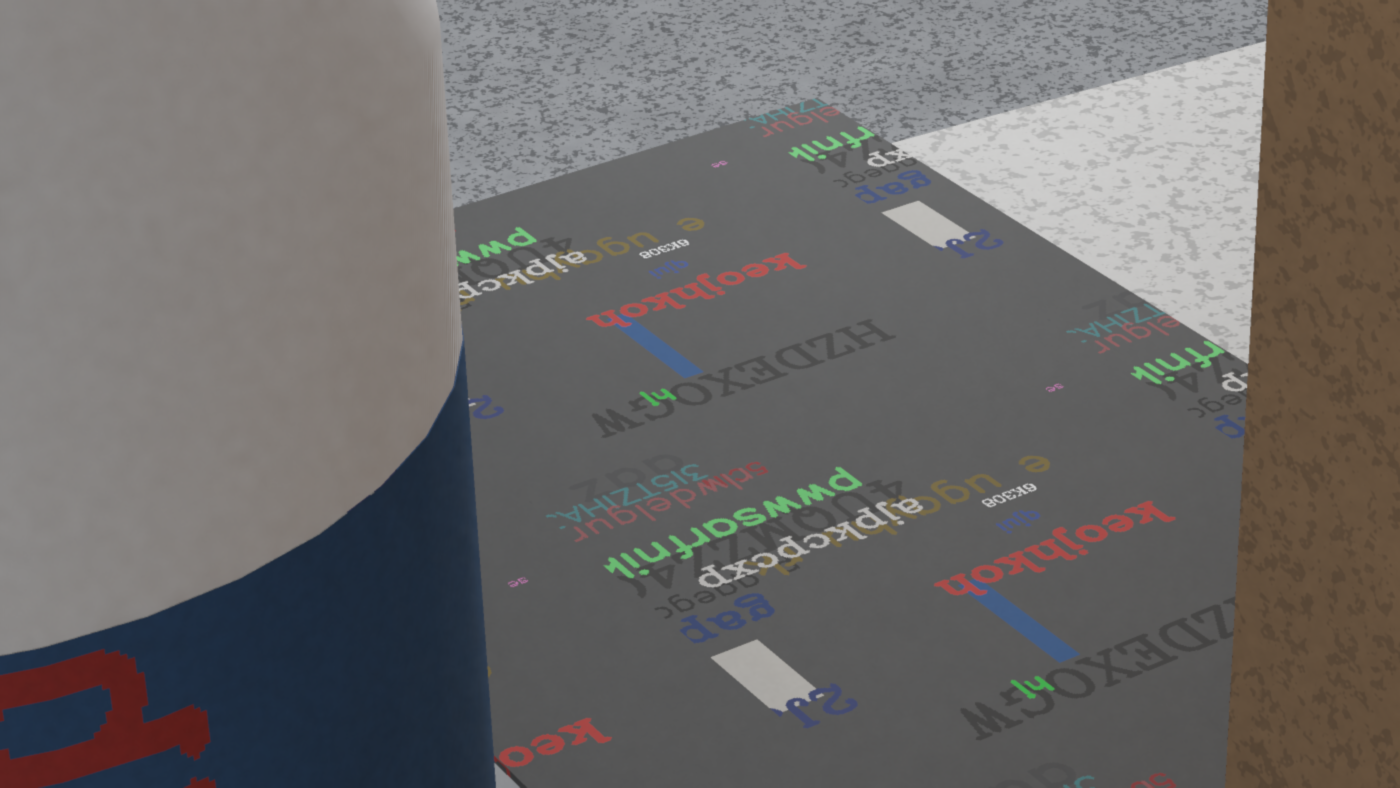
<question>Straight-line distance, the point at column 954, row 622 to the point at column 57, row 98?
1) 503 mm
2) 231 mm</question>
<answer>2</answer>
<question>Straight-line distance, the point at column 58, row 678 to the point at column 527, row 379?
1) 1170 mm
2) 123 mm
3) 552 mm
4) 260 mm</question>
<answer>4</answer>
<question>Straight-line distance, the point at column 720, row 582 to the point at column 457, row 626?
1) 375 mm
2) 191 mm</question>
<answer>2</answer>
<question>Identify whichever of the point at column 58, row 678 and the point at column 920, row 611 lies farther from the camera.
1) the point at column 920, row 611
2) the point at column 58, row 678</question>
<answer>1</answer>
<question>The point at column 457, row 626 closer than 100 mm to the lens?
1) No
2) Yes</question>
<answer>1</answer>
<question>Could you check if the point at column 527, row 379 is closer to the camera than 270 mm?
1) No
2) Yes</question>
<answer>1</answer>
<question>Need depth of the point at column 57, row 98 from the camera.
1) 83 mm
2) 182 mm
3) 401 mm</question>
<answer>2</answer>
